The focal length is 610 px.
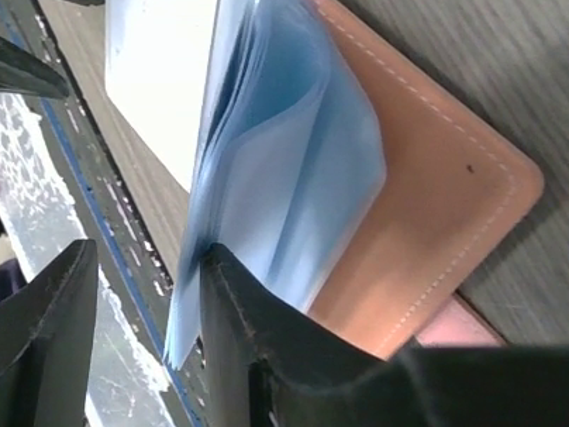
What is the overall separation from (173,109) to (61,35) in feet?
0.483

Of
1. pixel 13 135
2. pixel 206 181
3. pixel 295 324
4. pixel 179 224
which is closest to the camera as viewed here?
pixel 295 324

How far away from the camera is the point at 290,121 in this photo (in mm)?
139

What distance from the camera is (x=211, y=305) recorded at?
0.117 meters

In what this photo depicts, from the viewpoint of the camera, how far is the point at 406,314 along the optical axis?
0.156m

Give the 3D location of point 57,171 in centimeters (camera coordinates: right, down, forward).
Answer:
(-15.9, -2.9, 40.7)

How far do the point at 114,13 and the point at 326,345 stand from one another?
153 millimetres

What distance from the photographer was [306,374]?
0.243ft

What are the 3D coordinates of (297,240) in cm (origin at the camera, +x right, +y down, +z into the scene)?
(0.3, 0.7, 16.0)

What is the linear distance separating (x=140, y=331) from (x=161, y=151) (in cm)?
19.8

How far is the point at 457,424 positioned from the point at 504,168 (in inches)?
3.60

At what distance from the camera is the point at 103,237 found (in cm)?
36.6

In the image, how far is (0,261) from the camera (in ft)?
3.683

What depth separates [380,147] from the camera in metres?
0.136

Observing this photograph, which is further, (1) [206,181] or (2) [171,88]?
(2) [171,88]

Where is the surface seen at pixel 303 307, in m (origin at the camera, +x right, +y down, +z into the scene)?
(0.004, 0.025, 0.169)

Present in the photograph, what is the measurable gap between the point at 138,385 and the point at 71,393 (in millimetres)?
373

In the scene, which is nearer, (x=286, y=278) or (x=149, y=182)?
(x=286, y=278)

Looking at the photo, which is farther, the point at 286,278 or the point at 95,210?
the point at 95,210

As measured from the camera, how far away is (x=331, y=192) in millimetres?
148

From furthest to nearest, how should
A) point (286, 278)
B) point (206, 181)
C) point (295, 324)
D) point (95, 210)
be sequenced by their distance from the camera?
point (95, 210) → point (286, 278) → point (206, 181) → point (295, 324)

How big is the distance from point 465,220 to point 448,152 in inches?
0.54

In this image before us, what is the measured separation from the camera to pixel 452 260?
0.137m
